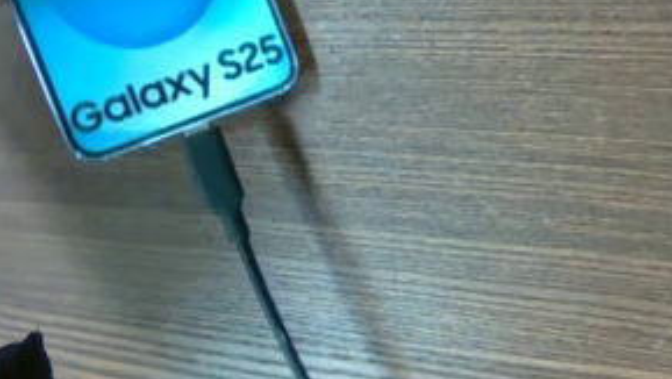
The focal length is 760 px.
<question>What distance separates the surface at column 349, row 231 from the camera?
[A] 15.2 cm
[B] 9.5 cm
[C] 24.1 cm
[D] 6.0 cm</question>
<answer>C</answer>
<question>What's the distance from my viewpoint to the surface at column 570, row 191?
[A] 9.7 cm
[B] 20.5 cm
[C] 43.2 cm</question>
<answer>B</answer>
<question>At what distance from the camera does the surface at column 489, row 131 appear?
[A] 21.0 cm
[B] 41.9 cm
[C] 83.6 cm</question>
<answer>A</answer>
